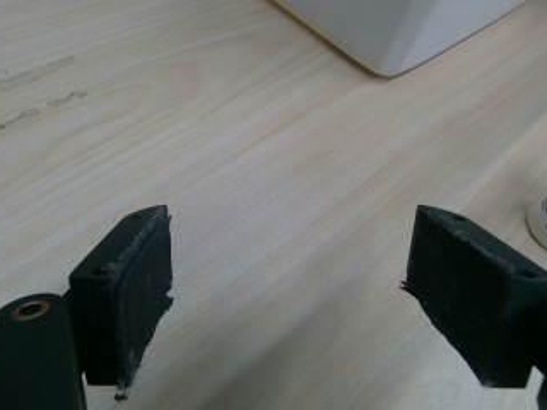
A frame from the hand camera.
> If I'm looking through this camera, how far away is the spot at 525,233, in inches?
6.8 inches
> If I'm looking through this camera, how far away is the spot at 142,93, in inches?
7.1 inches
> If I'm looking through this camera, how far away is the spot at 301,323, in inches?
5.3 inches
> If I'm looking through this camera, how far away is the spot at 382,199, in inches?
6.7 inches
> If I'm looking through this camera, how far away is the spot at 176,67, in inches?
7.7 inches
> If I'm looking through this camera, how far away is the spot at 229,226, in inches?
5.9 inches
